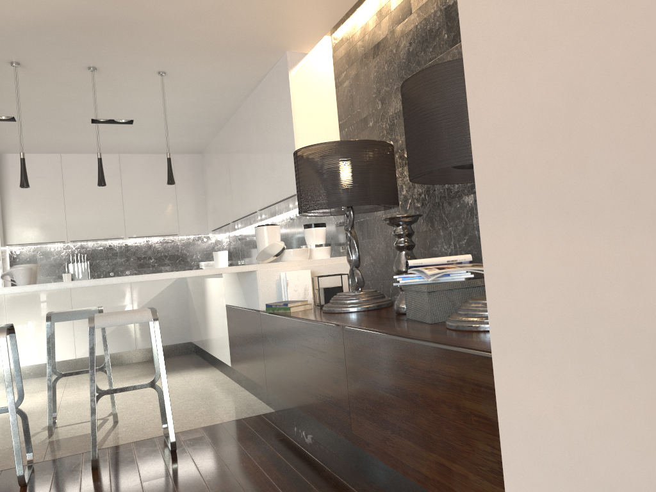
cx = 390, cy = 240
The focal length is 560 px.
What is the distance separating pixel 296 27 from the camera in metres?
3.64

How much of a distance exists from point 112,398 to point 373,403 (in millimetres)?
2457

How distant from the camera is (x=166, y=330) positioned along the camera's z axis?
671 cm

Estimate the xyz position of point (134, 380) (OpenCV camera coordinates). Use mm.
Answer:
(-2465, 1350, 5442)

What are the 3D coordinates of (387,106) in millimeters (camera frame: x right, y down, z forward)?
(-12, -828, 3491)

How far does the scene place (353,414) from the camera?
2507mm

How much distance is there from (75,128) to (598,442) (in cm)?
591

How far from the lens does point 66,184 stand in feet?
21.5

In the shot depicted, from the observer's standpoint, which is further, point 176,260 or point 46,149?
point 176,260

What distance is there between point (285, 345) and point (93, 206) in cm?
451

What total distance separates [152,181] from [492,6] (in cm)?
669

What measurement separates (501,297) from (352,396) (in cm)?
155

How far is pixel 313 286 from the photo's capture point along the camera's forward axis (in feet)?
12.2

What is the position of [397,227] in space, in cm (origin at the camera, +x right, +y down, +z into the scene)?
(4, -7, 279)

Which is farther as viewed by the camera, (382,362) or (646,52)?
(382,362)

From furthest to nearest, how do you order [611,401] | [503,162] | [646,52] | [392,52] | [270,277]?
[270,277] > [392,52] > [503,162] > [611,401] > [646,52]

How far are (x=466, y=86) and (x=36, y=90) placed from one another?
173 inches

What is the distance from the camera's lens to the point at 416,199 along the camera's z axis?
10.7 feet

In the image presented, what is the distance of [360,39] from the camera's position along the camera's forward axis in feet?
12.3

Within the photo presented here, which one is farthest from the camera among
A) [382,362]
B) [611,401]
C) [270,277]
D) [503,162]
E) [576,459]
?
[270,277]

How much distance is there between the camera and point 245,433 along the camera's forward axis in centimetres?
336

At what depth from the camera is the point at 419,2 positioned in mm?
3084

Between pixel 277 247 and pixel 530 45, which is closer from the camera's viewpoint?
pixel 530 45
